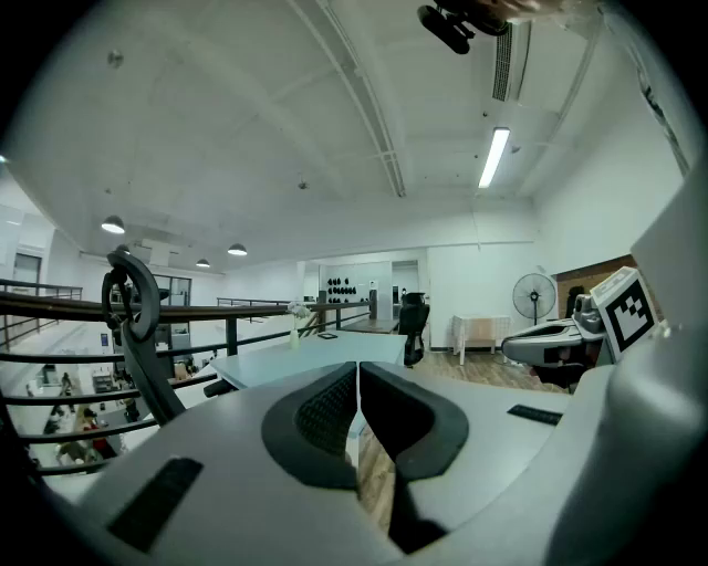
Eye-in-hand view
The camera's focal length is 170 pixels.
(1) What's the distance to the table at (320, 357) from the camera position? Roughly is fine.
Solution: The camera is 87 centimetres from the table at (320, 357).
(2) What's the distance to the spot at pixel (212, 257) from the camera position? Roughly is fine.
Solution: The camera is 500 centimetres from the spot at pixel (212, 257).
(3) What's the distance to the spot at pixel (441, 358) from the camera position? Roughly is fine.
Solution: The camera is 256 centimetres from the spot at pixel (441, 358).
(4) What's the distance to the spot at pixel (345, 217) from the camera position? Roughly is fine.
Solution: The camera is 392 centimetres from the spot at pixel (345, 217).
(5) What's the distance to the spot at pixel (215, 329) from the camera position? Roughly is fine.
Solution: The camera is 503 centimetres from the spot at pixel (215, 329).
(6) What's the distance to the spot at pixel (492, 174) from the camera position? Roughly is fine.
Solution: The camera is 176 centimetres from the spot at pixel (492, 174).
